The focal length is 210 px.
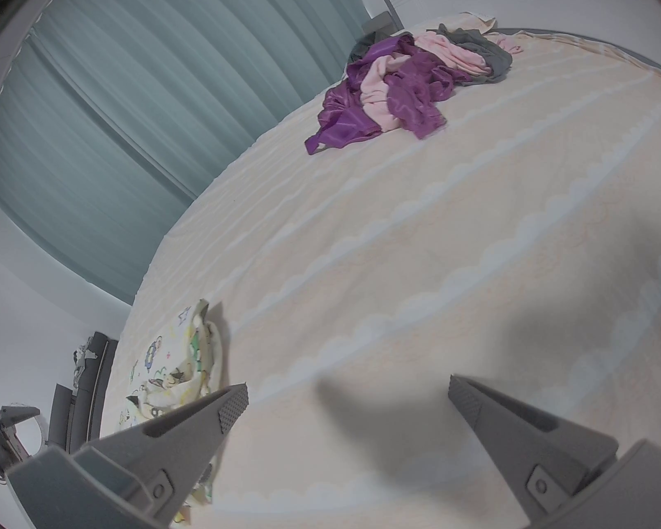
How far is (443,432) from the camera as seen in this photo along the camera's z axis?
70mm

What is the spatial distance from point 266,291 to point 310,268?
0.053 meters

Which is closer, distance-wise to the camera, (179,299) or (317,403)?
(317,403)

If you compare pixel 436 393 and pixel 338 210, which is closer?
pixel 436 393

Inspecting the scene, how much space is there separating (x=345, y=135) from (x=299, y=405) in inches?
13.33

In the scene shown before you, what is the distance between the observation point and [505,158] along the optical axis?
0.132m

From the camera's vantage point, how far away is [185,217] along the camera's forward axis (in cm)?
100.6

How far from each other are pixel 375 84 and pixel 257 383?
410mm

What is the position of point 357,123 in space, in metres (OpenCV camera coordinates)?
(0.036, -0.198, 0.268)

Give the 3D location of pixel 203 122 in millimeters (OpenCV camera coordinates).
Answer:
(-817, -919, 1124)

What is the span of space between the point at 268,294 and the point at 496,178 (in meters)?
0.216

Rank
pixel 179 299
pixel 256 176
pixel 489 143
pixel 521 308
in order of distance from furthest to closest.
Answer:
1. pixel 256 176
2. pixel 179 299
3. pixel 489 143
4. pixel 521 308

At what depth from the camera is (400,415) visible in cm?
8.5

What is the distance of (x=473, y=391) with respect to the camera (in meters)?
0.061

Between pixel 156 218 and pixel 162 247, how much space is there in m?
0.648

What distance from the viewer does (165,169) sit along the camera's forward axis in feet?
4.025

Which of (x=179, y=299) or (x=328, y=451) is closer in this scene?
(x=328, y=451)

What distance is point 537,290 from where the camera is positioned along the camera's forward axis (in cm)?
7.9

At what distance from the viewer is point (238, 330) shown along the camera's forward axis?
19.3 cm

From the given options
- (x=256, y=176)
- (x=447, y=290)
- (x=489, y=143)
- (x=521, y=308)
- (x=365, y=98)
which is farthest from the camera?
(x=256, y=176)

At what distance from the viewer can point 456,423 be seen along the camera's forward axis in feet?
0.227

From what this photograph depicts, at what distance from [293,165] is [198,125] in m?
1.308

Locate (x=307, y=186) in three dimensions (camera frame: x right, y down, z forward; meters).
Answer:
(-0.031, -0.105, 0.281)
